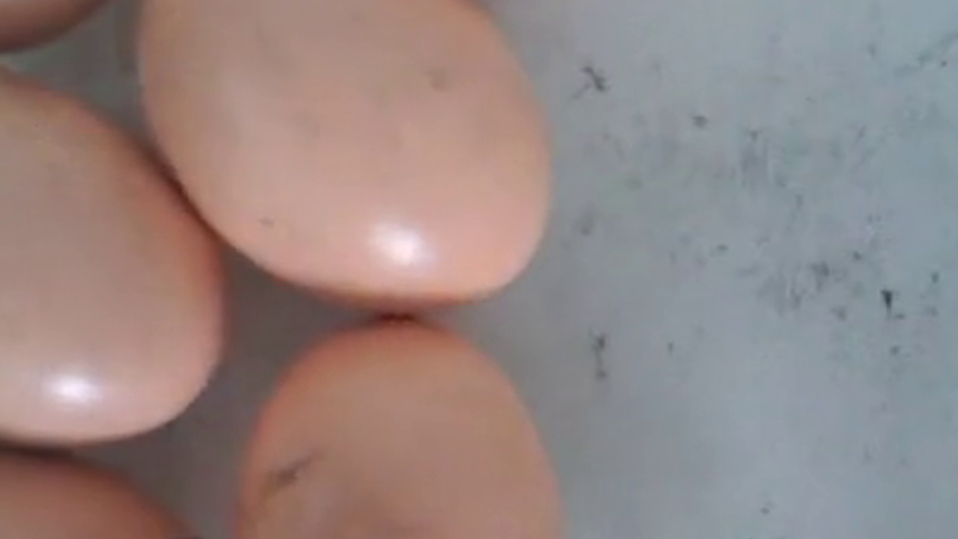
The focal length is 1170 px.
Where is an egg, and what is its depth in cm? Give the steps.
Pixel: (346, 122)
Endpoints: (144, 16), (547, 217)
Size in the image = √((547 - 144)² + (217 - 16)²) = 450 px
True size ≈ 5.5 cm
Distance from the camera = focal length × true size / size in the image = 1170 × 5.5 / 450 = 14.3 cm
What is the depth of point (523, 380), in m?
0.18
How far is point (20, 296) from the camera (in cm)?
13.3
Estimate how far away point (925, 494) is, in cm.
18.6
